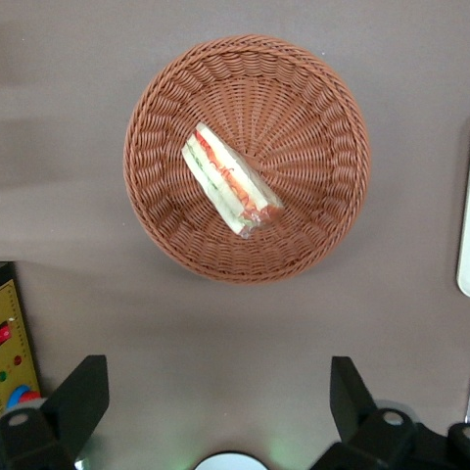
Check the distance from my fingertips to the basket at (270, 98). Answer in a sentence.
From the fingertips, the distance to the basket comes to 375 millimetres.

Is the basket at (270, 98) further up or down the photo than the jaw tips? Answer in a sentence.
The basket at (270, 98) is further up in the photo.

